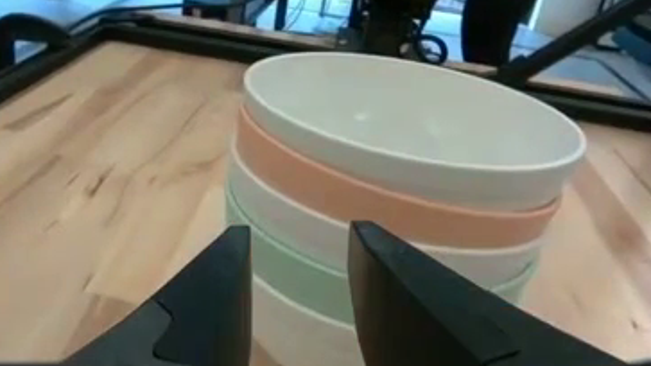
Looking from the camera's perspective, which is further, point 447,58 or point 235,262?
point 447,58

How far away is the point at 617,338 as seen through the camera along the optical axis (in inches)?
15.23

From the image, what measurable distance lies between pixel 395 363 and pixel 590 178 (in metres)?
0.576

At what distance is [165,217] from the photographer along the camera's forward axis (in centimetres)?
40.6

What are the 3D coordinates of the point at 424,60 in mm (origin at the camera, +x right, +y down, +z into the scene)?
(121, -155, 744)

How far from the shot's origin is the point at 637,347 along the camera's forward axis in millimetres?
384

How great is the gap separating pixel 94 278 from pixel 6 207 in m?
0.101

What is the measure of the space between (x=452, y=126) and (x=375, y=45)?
1.415ft

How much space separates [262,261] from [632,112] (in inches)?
26.88

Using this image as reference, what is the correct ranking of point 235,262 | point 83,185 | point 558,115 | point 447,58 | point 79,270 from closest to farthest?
1. point 235,262
2. point 558,115
3. point 79,270
4. point 83,185
5. point 447,58

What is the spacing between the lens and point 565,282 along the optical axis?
1.412 feet

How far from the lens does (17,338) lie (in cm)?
28.5

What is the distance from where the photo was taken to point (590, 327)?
0.392 m

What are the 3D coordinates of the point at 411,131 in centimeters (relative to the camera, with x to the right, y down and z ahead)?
(4.5, -2.8, 31.9)

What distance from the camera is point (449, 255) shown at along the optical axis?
0.223 m

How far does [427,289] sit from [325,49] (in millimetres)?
728

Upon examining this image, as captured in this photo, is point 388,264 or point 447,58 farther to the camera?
point 447,58

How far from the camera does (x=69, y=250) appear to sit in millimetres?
353

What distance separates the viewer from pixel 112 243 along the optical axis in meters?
0.369

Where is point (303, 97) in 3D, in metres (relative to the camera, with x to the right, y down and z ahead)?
(-0.012, -0.044, 0.299)

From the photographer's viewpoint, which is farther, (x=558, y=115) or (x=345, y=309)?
(x=558, y=115)

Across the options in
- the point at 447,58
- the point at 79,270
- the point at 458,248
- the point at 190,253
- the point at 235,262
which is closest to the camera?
the point at 235,262

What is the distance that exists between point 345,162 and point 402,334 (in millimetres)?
132
